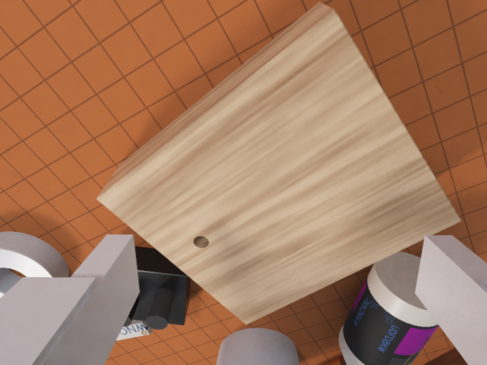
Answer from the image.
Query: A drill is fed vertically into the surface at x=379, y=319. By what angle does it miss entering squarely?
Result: around 50 degrees
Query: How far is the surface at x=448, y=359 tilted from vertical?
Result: around 0 degrees
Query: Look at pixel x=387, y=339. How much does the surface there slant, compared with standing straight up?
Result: around 62 degrees
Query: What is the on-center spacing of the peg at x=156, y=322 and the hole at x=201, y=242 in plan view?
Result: around 0.076 meters
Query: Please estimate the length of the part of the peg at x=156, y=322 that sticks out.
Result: around 0.024 meters
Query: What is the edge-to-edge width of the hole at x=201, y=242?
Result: around 0.009 meters
